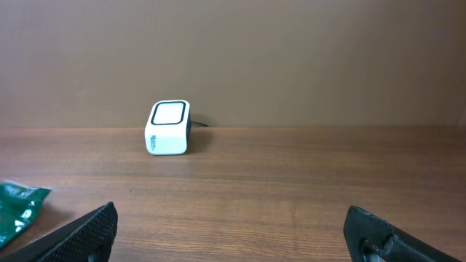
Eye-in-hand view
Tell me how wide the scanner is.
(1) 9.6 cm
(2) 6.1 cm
1
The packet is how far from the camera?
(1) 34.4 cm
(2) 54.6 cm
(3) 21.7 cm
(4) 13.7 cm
1
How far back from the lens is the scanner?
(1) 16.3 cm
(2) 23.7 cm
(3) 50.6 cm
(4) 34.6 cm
3
